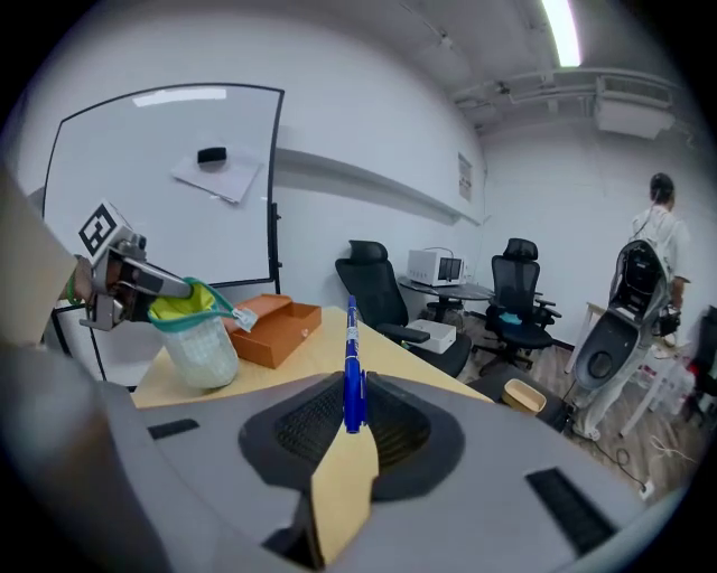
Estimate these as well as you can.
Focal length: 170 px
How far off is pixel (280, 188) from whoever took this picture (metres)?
It's about 0.831 m away.

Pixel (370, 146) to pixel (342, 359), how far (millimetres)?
It comes to 1228 mm.

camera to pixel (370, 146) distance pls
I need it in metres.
Depth: 0.905 m.

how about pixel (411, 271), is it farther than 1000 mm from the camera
Yes

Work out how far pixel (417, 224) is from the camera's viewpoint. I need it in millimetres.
It's roughly 1516 mm from the lens.

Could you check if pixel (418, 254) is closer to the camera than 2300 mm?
Yes

